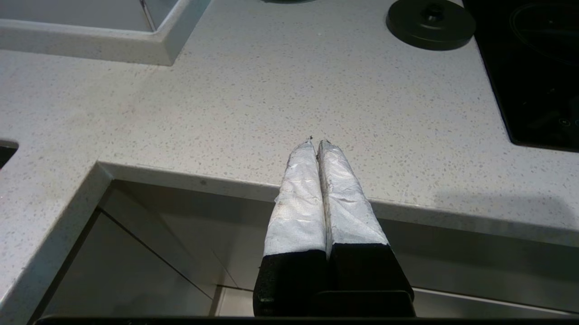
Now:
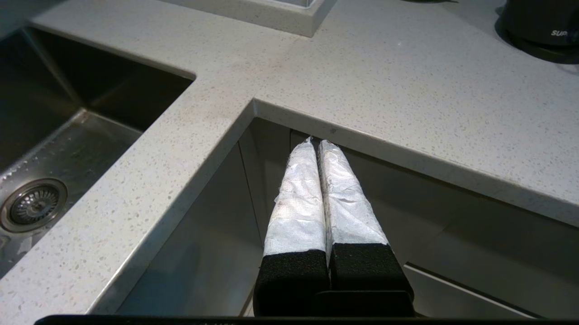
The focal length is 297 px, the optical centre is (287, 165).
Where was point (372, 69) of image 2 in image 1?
[244, 94]
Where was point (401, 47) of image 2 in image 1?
[277, 59]
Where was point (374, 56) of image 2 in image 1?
[247, 76]
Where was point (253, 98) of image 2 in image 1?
[97, 162]
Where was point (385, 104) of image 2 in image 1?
[261, 136]
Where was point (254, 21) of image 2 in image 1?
[99, 57]
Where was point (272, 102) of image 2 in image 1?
[120, 163]
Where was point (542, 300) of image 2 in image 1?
[478, 286]
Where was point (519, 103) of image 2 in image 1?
[407, 104]
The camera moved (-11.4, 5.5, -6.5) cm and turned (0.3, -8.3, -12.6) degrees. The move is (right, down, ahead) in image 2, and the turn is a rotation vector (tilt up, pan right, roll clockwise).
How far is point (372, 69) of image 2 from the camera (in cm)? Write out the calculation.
In image 1: (244, 94)
Lens distortion: small
With the camera's turn undone = (244, 94) rotated by (-0.3, 8.3, 12.6) degrees = (303, 93)
Shift in x = 303 - 372 = -69 px
Pixels from centre = 303 - 287 = 16 px
Depth = (focal length * move right - pixels from centre * move ahead) / shift = (297 * (-11.4) - 16 * (-6.5)) / (-69) = (-3385.8 - (-104)) / (-69) = -3281.8 / (-69) = 47.6 cm
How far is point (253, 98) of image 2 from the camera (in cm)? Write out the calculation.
In image 1: (97, 162)
Lens distortion: small
With the camera's turn undone = (97, 162) rotated by (-0.3, 8.3, 12.6) degrees = (157, 130)
Shift in x = 157 - 253 = -96 px
Pixels from centre = 157 - 287 = -130 px
Depth = (focal length * move right - pixels from centre * move ahead) / shift = (297 * (-11.4) - (-130) * (-6.5)) / (-96) = (-3385.8 - 845) / (-96) = -4230.8 / (-96) = 44.1 cm
